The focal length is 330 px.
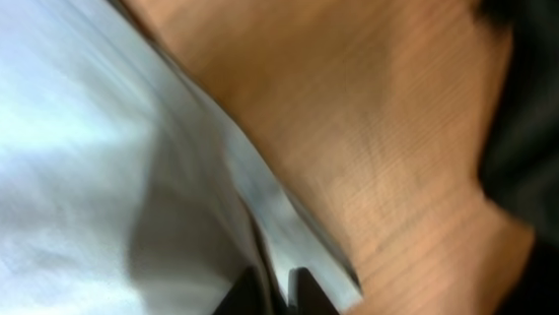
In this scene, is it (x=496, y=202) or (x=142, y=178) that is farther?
(x=496, y=202)

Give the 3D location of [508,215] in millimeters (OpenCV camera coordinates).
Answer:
(106, 27, 152)

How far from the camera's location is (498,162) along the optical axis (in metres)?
0.146

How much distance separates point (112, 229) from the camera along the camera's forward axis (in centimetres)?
13.3

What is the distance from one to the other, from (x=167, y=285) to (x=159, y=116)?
73 millimetres

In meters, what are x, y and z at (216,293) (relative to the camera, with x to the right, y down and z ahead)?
(-0.028, 0.060, 0.143)

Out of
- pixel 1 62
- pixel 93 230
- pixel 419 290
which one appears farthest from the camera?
pixel 419 290

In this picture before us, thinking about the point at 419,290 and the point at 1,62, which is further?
the point at 419,290

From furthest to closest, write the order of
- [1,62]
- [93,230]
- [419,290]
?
[419,290]
[93,230]
[1,62]

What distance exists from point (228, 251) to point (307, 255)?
0.035 metres

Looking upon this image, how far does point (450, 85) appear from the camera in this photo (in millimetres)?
138

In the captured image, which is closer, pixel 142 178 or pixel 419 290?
pixel 142 178

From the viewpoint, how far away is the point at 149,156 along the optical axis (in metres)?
0.127

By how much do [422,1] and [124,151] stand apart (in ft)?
0.416

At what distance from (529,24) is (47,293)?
0.704 feet

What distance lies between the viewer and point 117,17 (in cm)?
11.2

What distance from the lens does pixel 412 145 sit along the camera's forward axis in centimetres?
14.7

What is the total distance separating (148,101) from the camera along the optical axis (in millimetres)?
122

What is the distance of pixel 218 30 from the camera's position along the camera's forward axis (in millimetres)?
120

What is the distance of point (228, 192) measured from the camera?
0.134 m

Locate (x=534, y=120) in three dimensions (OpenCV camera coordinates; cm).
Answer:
(10.2, -1.5, 13.2)

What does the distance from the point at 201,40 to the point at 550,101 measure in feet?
0.441

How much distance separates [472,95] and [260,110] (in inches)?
3.57
